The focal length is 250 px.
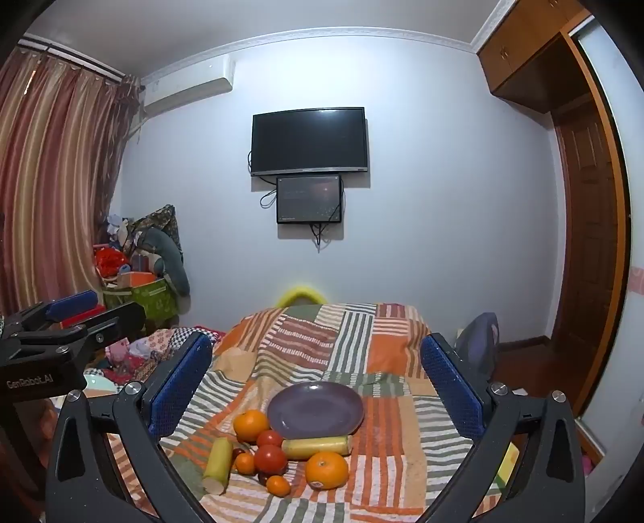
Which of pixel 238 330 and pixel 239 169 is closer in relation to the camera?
pixel 238 330

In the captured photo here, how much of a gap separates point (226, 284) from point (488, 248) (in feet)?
6.012

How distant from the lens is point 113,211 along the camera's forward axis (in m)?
1.624

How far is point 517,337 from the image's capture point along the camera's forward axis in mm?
1463

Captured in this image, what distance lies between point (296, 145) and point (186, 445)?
151.6 centimetres

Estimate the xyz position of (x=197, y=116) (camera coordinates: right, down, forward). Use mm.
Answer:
(-901, -1151, 1495)

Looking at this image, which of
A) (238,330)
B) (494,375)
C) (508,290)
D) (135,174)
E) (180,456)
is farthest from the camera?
(135,174)

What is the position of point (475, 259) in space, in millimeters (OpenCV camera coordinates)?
(1077, -50, 1422)

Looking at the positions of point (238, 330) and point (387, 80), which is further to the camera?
point (387, 80)

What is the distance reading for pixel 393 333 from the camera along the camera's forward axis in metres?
0.739

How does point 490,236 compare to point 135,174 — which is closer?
point 490,236

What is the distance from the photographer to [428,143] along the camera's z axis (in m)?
1.348

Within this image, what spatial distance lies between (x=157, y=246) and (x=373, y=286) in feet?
4.863

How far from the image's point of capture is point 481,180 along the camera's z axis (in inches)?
52.52

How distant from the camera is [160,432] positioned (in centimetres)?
6.1

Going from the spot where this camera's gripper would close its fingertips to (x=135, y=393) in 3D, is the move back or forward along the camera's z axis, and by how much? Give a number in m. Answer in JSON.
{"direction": "back", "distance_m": 0.067}

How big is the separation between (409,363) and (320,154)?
124.0 centimetres

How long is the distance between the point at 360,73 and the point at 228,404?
1.919m

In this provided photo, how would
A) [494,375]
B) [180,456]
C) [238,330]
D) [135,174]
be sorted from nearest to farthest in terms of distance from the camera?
[180,456] < [238,330] < [494,375] < [135,174]

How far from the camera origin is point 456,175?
53.37 inches

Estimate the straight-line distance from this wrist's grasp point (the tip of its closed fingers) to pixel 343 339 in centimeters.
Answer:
63.6

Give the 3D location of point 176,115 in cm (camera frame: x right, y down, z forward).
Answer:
(-111.6, -122.6, 150.9)

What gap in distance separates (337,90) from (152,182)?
5.118 ft

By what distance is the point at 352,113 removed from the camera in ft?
4.336

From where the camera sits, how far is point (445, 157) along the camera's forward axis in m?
1.346

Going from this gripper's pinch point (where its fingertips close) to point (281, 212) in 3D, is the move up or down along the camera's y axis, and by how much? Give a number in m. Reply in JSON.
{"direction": "up", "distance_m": 0.361}

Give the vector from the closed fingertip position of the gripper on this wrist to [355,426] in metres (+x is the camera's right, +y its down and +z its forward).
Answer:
(0.072, 0.251, 0.248)
